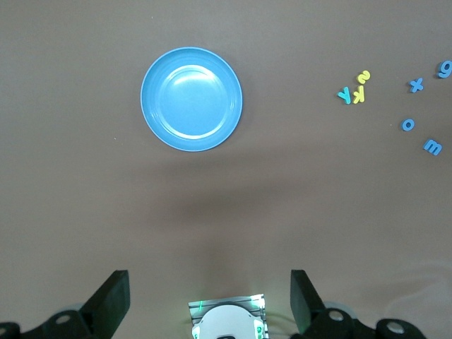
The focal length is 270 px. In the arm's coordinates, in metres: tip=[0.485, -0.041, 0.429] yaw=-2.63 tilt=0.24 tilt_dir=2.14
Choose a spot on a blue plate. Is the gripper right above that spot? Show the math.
Blue plate: pixel (192, 99)
Where the gripper would land: (219, 137)
Error right in the picture: about -0.051 m
Error up in the picture: about 0.078 m
Picture right, in the arm's axes = (cos(yaw), sin(yaw)) = (cos(-2.63), sin(-2.63)) = (-0.872, -0.490)
Picture up, in the arm's axes = (-sin(yaw), cos(yaw)) = (0.490, -0.872)
Move = error right * picture right + error up * picture up = -0.051 * (-0.872, -0.490) + 0.078 * (0.490, -0.872) = (0.083, -0.043) m
New position = tip + move = (0.485, -0.041) + (0.083, -0.043) = (0.568, -0.084) m
Length of the move = sqrt(0.083^2 + (-0.043)^2) = 0.093 m
Lined up (within 0.02 m)? 0.093 >= 0.02, so no
